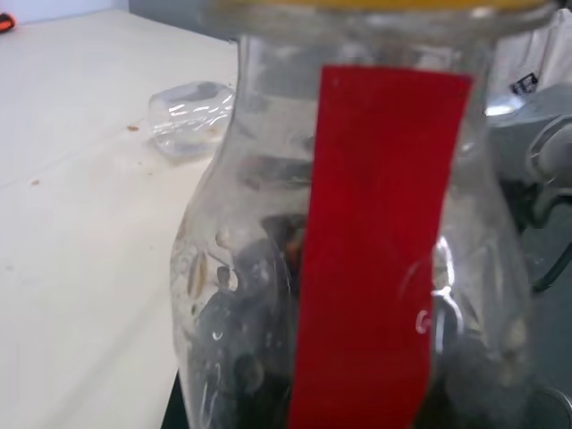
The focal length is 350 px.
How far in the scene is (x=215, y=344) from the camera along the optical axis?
0.365 ft

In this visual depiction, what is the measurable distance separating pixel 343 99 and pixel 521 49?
1.272 m

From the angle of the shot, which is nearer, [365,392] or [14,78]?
[365,392]

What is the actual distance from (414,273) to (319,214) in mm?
28

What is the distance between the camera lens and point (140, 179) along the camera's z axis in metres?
0.319

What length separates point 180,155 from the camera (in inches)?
13.73

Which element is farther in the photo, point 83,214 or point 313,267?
point 83,214

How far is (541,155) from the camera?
0.799 ft

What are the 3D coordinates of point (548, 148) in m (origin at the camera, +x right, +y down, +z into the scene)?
(0.182, -0.047, 0.241)

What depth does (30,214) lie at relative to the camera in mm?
269

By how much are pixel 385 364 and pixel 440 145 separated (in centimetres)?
5.7

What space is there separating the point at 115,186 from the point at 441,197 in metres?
0.288

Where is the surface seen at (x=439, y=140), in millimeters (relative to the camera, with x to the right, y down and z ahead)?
(38, -18, 86)

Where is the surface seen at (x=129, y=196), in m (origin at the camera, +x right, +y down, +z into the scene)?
(-0.133, -0.017, 0.300)

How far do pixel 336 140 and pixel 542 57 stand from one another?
4.212 ft

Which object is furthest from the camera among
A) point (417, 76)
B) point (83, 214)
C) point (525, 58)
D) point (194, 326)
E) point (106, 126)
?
point (525, 58)

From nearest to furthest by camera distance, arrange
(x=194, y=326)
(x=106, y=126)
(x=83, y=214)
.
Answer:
1. (x=194, y=326)
2. (x=83, y=214)
3. (x=106, y=126)

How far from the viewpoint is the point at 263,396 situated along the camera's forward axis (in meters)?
0.101

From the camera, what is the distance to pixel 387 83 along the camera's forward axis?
8.3 cm

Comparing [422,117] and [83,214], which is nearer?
[422,117]

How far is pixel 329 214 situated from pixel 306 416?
0.055 meters

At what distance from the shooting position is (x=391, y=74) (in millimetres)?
83

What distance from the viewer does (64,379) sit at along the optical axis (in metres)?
0.187
